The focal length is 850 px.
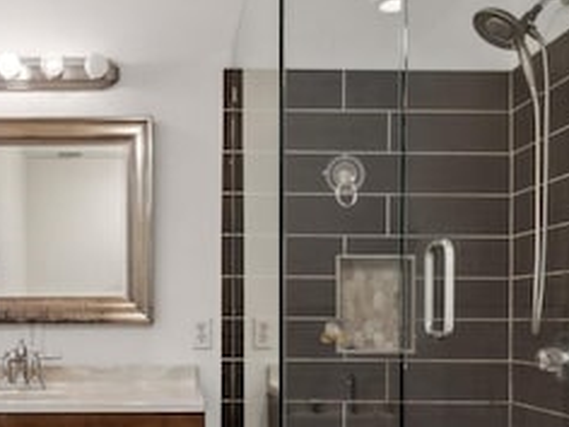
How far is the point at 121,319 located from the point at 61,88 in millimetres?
851

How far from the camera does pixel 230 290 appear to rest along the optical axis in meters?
3.02

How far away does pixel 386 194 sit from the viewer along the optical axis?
2.05m

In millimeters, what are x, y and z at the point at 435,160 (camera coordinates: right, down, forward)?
(329, -111, 2015)

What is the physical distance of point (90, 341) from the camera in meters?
2.96

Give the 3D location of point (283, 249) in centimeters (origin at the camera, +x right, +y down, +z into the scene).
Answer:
(-1, 9, 208)

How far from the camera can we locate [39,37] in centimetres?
307

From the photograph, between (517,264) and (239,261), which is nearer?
(517,264)

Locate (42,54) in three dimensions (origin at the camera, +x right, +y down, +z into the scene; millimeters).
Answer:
(-873, -567, 3051)

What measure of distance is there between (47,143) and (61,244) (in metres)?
0.36

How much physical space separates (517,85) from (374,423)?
83cm

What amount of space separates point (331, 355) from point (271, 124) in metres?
0.62

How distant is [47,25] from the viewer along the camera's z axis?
3078 mm

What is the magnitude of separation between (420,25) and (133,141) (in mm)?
1279

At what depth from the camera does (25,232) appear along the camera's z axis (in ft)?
9.70

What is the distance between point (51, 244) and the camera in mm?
2960

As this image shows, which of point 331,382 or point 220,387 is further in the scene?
point 220,387

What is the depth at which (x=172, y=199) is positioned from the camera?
3.07m

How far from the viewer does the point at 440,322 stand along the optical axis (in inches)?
76.7

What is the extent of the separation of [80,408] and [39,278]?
767 mm

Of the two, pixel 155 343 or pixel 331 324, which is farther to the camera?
pixel 155 343
